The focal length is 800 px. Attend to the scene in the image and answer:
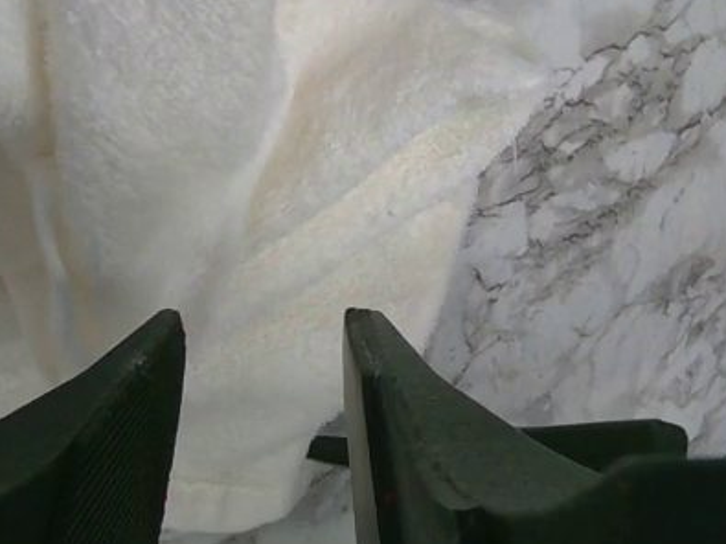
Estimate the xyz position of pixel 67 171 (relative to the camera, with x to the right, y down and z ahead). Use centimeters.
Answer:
(-5.4, -1.8, 14.0)

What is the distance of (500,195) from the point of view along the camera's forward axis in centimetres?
35.0

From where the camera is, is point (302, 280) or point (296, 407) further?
point (296, 407)

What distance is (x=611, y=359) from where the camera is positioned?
493 millimetres

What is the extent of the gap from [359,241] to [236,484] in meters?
0.093

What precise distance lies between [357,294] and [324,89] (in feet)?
0.241

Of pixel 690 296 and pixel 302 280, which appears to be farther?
pixel 690 296

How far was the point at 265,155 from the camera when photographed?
0.189 metres

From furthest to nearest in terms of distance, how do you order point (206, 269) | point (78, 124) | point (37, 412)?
point (206, 269)
point (78, 124)
point (37, 412)

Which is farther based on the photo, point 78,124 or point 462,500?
point 78,124

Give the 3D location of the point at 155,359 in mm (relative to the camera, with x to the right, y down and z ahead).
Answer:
(-31, 13, 116)

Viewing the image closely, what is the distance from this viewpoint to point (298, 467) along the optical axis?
268 millimetres

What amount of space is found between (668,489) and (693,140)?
0.484 meters

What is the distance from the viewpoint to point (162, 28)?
0.447 feet

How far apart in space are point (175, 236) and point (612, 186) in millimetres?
309

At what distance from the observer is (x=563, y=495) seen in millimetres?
70

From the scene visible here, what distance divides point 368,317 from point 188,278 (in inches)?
2.02

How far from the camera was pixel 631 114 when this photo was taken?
411mm

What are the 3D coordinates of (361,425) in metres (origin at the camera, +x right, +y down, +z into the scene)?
(-0.001, 0.023, 0.123)

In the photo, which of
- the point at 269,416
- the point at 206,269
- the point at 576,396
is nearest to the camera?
the point at 206,269

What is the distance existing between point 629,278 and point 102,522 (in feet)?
1.405

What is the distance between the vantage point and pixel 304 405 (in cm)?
24.2

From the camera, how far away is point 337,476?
330mm
